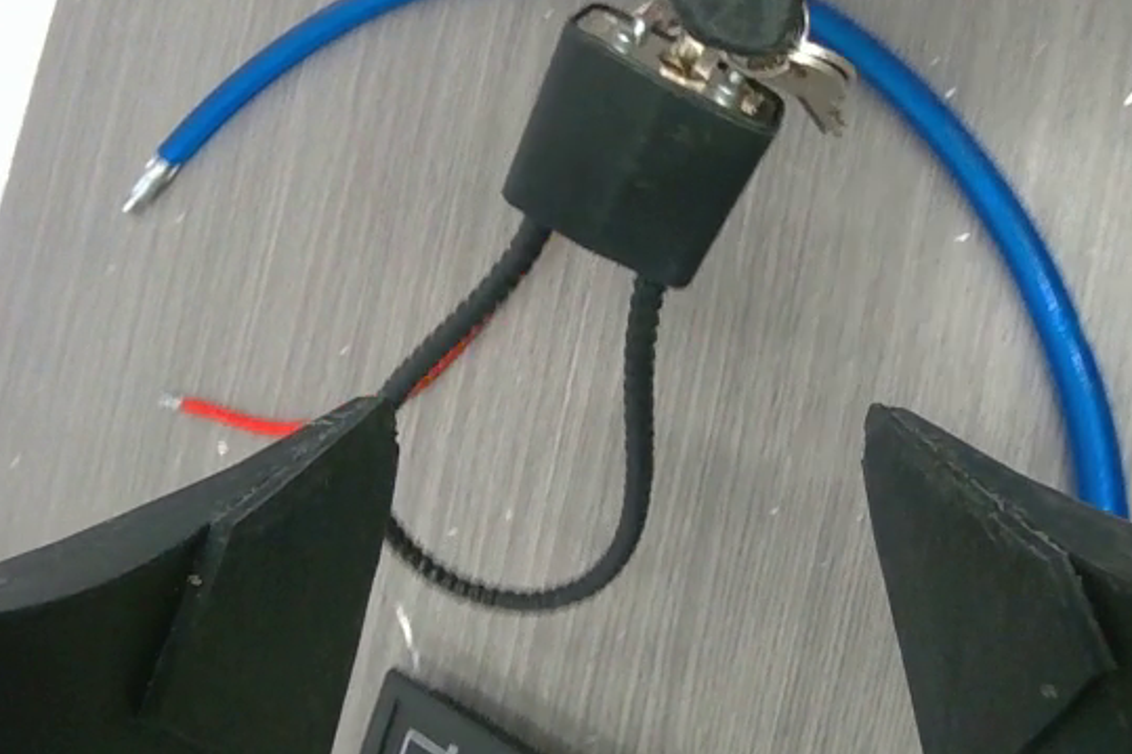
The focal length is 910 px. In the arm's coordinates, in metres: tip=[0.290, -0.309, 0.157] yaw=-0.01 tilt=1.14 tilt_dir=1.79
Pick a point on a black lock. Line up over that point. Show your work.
Black lock: pixel (652, 129)
Spot straight below the gripper: (842, 460)
Error right in the image ≈ 0.019 m, after correcting for the viewing angle (in raw pixels, the point is left of the landing spot)
Error up in the image ≈ 0.037 m
Image right, in the arm's axes = (cos(yaw), sin(yaw)) = (cos(-0.01), sin(-0.01)) = (1.000, -0.010)
Image up, in the arm's axes = (-sin(yaw), cos(yaw)) = (0.010, 1.000)
Move = error right * image right + error up * image up = 0.019 * (1.000, -0.010) + 0.037 * (0.010, 1.000) = (0.019, 0.037) m
New position = tip + move = (0.290, -0.309) + (0.019, 0.037) = (0.309, -0.272) m
Length of the move = sqrt(0.019^2 + 0.037^2) = 0.042 m
Lined up to begin with (within 0.02 m)? 0.042 >= 0.02, so no
